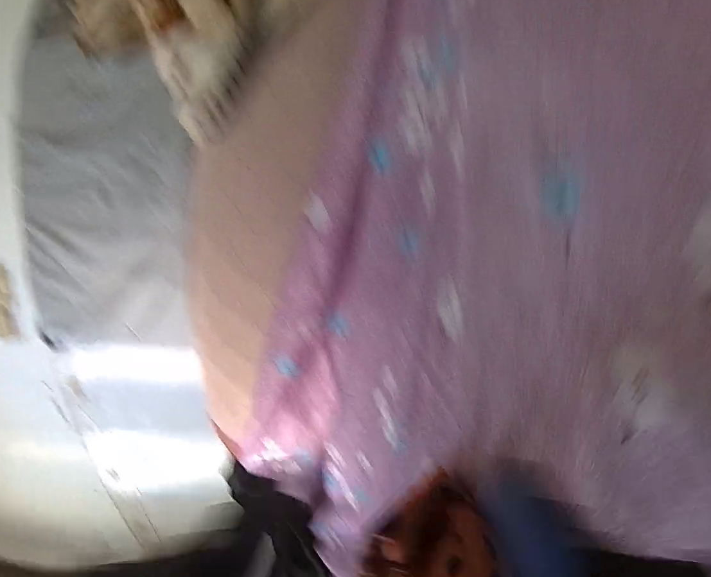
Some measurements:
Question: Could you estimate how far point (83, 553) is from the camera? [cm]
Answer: Roughly 100.5 centimetres.

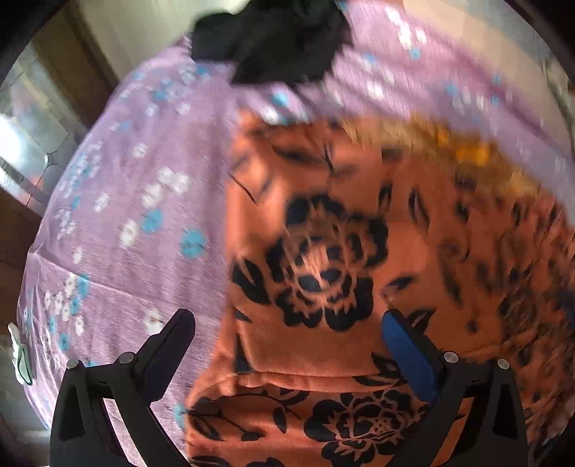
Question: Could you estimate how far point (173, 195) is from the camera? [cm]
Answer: Roughly 18.3 centimetres.

